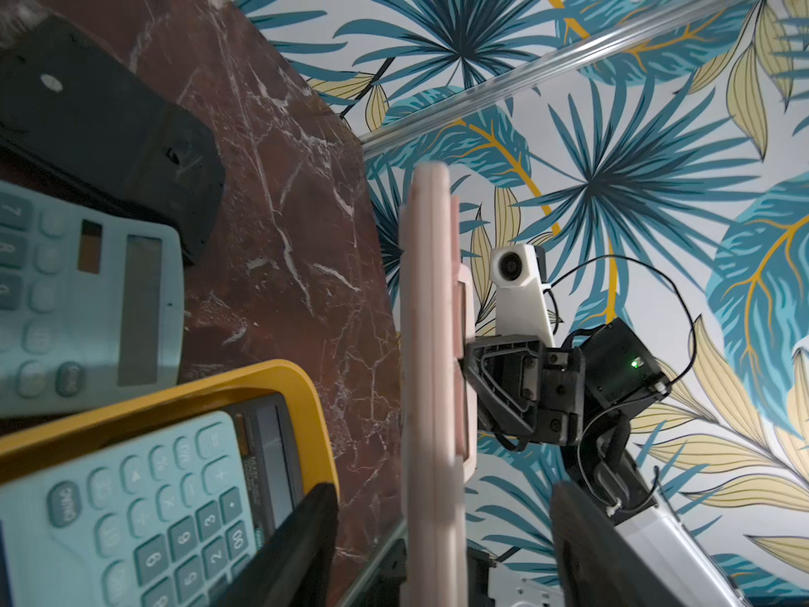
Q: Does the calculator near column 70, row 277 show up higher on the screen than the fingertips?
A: Yes.
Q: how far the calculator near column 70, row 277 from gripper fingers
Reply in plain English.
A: Straight-line range from the fingertips to the calculator near column 70, row 277: 25.5cm.
